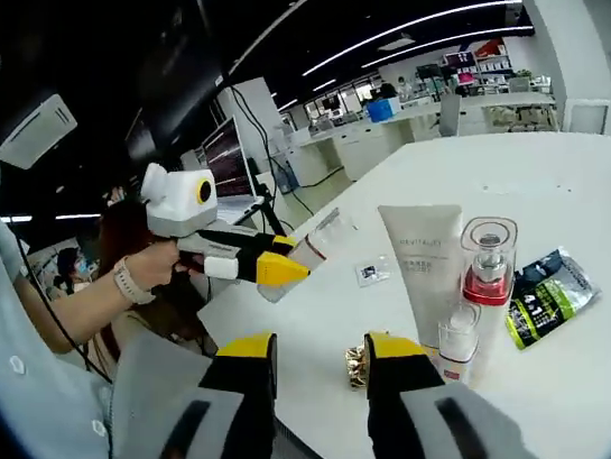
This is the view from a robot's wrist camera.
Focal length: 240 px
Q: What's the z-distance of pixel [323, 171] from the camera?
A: 3.79 m
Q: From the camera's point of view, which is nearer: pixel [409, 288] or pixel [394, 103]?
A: pixel [409, 288]
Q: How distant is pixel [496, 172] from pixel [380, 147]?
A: 2.22 m
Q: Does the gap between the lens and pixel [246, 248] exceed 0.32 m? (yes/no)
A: no
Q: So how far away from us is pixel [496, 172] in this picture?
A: 0.46 m
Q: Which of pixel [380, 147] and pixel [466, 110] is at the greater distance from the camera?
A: pixel [380, 147]
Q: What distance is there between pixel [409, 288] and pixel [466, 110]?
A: 2.23 m
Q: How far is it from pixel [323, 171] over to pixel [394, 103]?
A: 1.61 m
